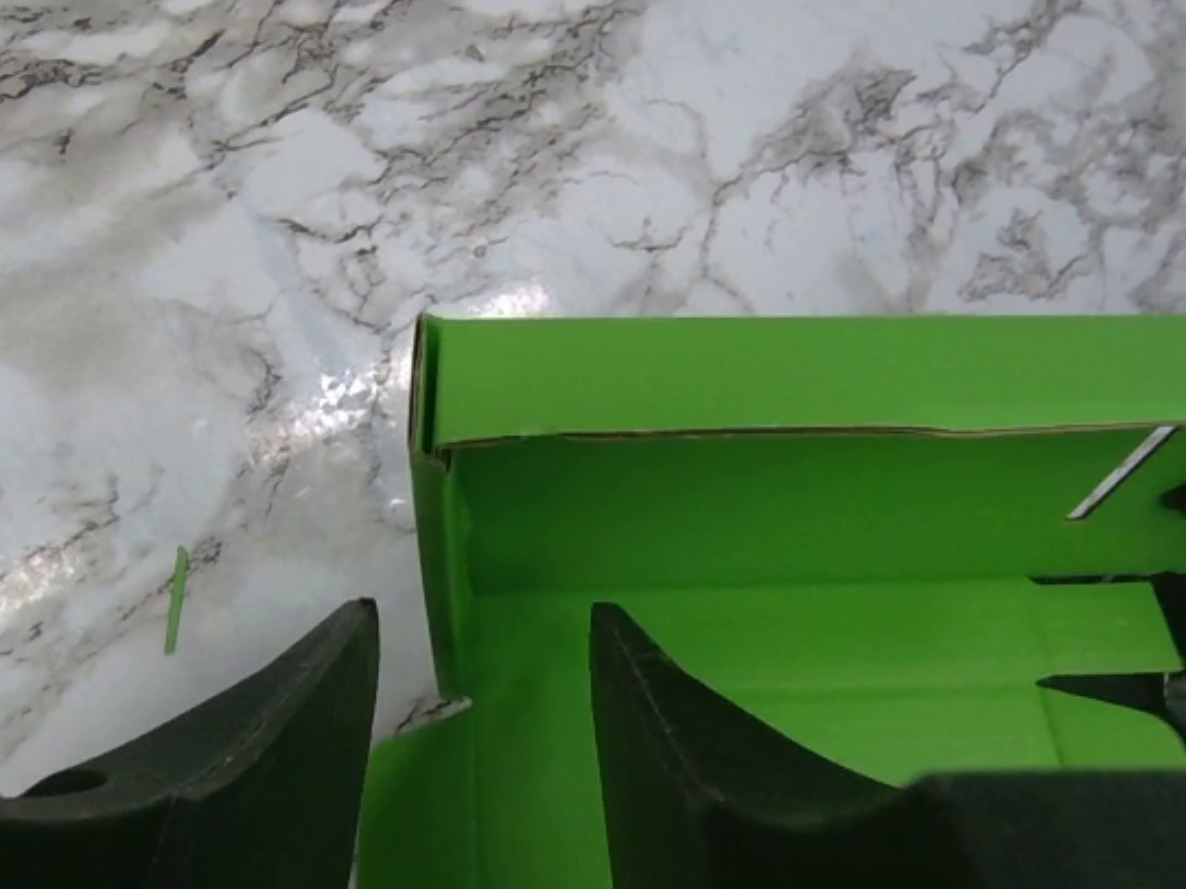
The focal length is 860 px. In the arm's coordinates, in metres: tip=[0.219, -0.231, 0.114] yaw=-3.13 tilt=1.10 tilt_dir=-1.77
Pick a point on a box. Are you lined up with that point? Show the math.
Box: pixel (878, 524)
Where the gripper would land if it went straight down: (355, 642)
Gap right in the image ≈ 0.074 m
Gap up in the image ≈ 0.019 m
Image right, in the arm's axes = (cos(yaw), sin(yaw)) = (cos(-3.13), sin(-3.13)) = (-1.000, -0.012)
Image up, in the arm's axes = (-sin(yaw), cos(yaw)) = (0.012, -1.000)
Move = gap right × image right + gap up × image up = 0.074 × (-1.000, -0.012) + 0.019 × (0.012, -1.000) = (-0.074, -0.020) m
Goal = tip + move = (0.219, -0.231) + (-0.074, -0.020) = (0.145, -0.251) m
Distance to move = √((-0.074)² + (-0.020)²) = 0.077 m
Lined up (within 0.02 m)? 0.077 ≥ 0.02, so no
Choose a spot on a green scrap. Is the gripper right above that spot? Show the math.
Green scrap: pixel (184, 559)
Where the gripper would land if it went straight down: (355, 642)
Gap right in the image ≈ -0.046 m
Gap up in the image ≈ 0.022 m
Image right, in the arm's axes = (cos(yaw), sin(yaw)) = (cos(-3.13), sin(-3.13)) = (-1.000, -0.012)
Image up, in the arm's axes = (-sin(yaw), cos(yaw)) = (0.012, -1.000)
Move = gap right × image right + gap up × image up = -0.046 × (-1.000, -0.012) + 0.022 × (0.012, -1.000) = (0.046, -0.021) m
Goal = tip + move = (0.219, -0.231) + (0.046, -0.021) = (0.265, -0.252) m
Distance to move = √(0.046² + (-0.021)²) = 0.051 m
Lined up (within 0.02 m)? 0.051 ≥ 0.02, so no
